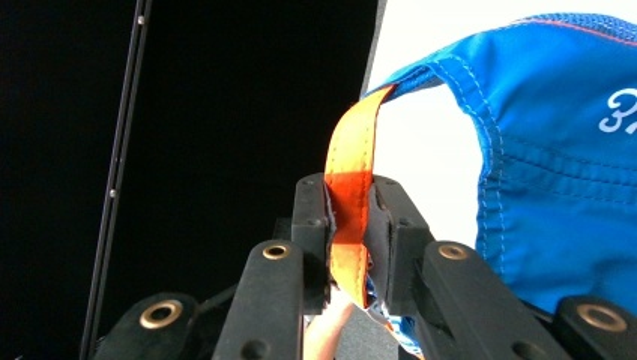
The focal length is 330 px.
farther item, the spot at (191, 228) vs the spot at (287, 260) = the spot at (191, 228)
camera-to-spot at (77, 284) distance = 1052 millimetres
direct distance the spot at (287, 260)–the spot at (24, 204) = 1221 millimetres
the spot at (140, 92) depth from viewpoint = 1040 millimetres
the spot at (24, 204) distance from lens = 946 millimetres
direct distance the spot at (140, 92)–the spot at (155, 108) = 65 millimetres
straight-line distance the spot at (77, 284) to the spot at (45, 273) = 92 millimetres
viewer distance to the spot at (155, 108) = 1073 millimetres
